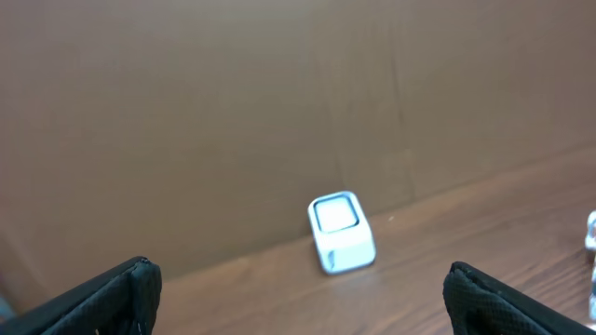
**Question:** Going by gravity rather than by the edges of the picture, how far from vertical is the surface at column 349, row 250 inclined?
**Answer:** ~8°

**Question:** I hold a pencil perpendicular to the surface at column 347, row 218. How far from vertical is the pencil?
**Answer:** ~17°

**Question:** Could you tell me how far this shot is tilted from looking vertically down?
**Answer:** ~71°

